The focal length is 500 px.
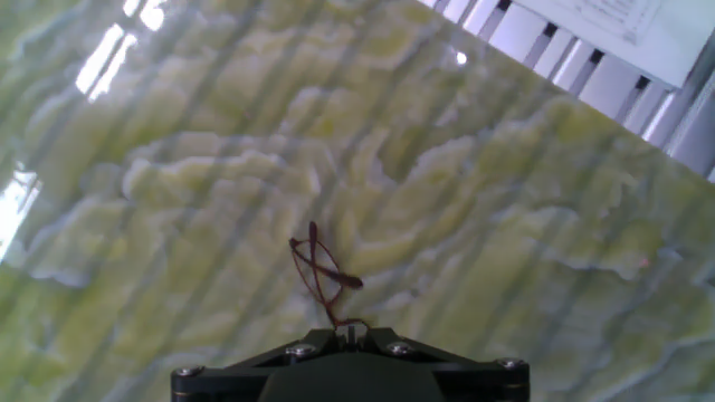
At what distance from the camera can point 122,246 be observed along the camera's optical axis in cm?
38.0

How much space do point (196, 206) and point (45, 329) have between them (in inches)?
5.79

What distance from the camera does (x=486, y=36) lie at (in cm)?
37.7

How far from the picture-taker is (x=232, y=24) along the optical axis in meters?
0.378

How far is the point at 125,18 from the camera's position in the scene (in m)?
0.379

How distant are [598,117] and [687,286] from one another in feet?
0.464

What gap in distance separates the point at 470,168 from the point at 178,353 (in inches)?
10.22

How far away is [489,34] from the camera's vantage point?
1.236ft

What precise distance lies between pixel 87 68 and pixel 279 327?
0.241 m

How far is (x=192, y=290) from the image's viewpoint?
380 mm

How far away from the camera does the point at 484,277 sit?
1.238 feet

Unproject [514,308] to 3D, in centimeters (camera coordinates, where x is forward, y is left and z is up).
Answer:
(37.7, -11.4, -8.4)

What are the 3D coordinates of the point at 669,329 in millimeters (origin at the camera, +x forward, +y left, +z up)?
(375, -229, -99)

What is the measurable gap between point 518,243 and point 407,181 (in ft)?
0.313

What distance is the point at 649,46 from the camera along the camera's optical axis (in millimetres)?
373

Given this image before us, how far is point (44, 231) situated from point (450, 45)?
1.098 feet

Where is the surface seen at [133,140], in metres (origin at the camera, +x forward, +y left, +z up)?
(0.379, 0.170, 0.042)

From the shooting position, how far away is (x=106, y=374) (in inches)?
14.98
